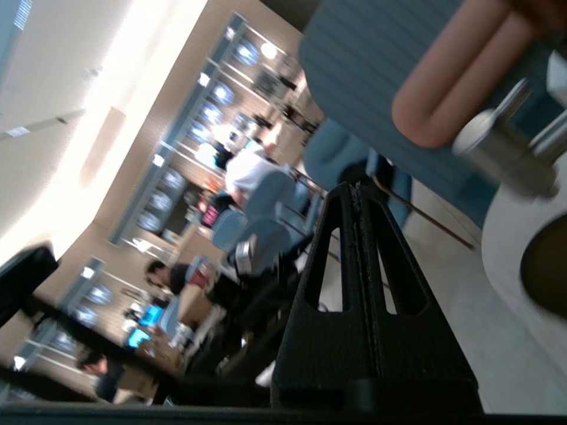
Looking at this photo, what's the depth of the spot at x=208, y=34? 16.2 feet from the camera.
Work out how far the spot at x=63, y=294 is from the spot at x=208, y=34. Somewhere around 13.1 feet.
Find the depth of the spot at x=179, y=31. Maybe 16.1 feet.
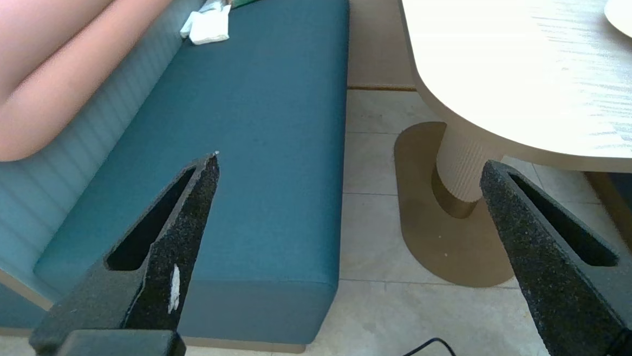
Looking at this photo, what's the depth of the spot at x=439, y=248? 3.4 feet from the camera.
Work out how far the spot at x=13, y=351 is from the spot at x=318, y=107. Somewhere around 3.2 feet.
Find the depth of the spot at x=13, y=351. Maybe 2.9 feet.
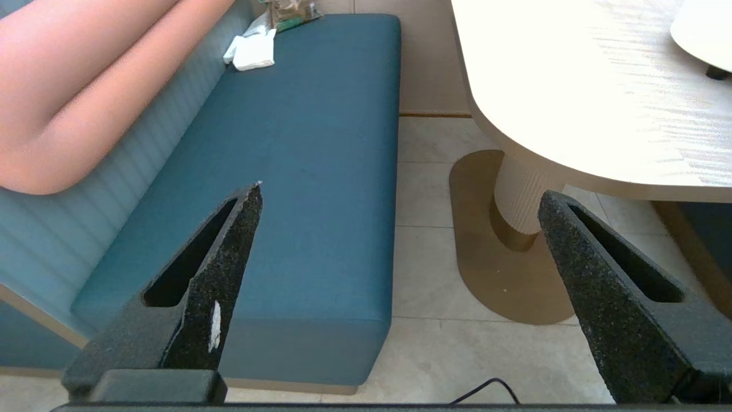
Looking at this photo, what's the depth of the spot at x=298, y=241? 2.1 feet from the camera.
Work out how far the spot at x=468, y=241 is from the spot at x=323, y=275. Somewhere around 2.2 feet.
Find the depth of the spot at x=323, y=275. Maybe 1.9 feet.
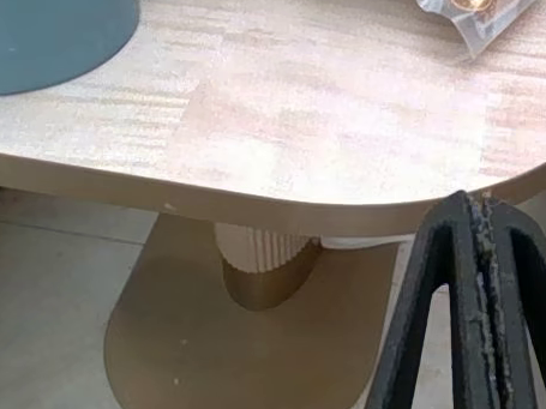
Looking at this photo, what's the depth of the spot at x=43, y=336? 3.6 feet from the camera.
Work out how far the spot at x=171, y=302 is from the spot at x=503, y=100. Somewhere around 2.8 feet.
Find the depth of the spot at x=171, y=302. Maybe 3.7 feet.
